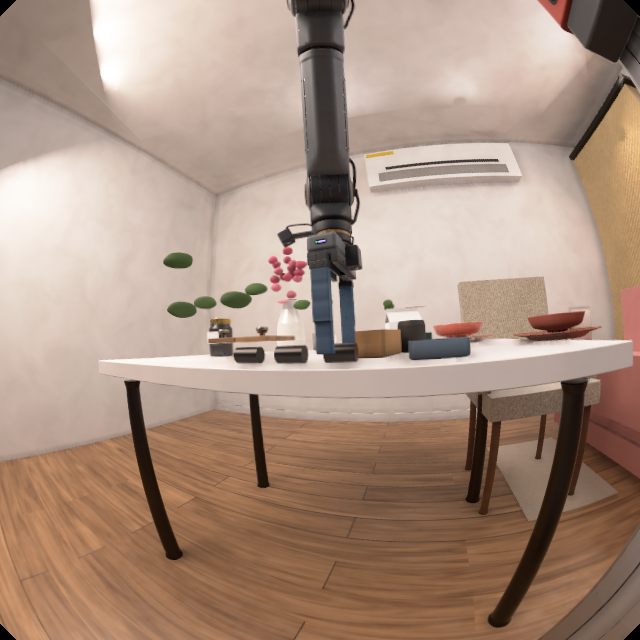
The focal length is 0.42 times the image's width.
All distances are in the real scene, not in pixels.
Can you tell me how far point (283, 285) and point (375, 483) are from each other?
2.01m

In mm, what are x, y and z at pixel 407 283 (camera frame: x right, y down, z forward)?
(772, -322, 2246)

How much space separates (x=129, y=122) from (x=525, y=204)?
3.77 meters

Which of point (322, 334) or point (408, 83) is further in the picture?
point (408, 83)

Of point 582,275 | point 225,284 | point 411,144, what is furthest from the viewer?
point 225,284

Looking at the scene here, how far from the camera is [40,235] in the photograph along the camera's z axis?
42.41 inches

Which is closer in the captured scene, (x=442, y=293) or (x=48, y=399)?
(x=48, y=399)

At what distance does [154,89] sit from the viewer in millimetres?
1227

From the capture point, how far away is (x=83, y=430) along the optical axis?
1335 mm

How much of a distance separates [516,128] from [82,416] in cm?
465.1

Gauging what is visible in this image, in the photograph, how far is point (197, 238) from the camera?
9.165ft

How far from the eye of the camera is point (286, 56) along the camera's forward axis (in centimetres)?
120.9

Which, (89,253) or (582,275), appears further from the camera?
(582,275)

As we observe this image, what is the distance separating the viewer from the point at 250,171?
267.1 centimetres

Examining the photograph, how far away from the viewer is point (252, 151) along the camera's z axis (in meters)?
2.32

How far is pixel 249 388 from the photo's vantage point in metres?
0.40

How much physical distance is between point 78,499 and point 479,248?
3.30 meters

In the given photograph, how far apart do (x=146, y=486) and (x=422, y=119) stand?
3.08 metres

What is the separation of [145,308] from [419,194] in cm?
279.7

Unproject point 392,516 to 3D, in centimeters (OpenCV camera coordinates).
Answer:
(30.1, 81.7, 86.8)

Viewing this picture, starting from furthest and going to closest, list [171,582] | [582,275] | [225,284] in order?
[225,284] > [582,275] > [171,582]

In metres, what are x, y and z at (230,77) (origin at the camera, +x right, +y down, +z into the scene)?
(-0.675, -1.828, 1.331)

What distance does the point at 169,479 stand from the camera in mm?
1141
